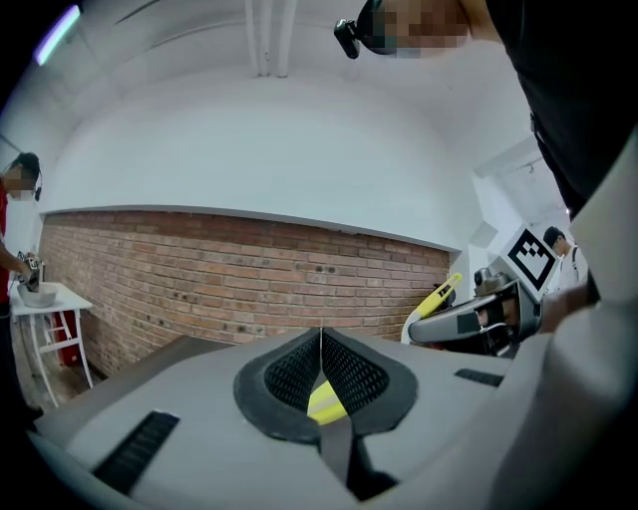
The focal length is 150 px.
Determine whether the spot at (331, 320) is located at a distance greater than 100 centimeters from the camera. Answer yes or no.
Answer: No
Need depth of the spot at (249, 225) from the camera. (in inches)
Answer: 30.1 inches
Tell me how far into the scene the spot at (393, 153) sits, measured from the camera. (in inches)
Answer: 35.4 inches
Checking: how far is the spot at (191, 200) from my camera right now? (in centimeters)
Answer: 58.0 centimeters
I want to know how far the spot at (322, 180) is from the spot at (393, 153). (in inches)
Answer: 25.0 inches
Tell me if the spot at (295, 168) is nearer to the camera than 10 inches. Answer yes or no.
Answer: No
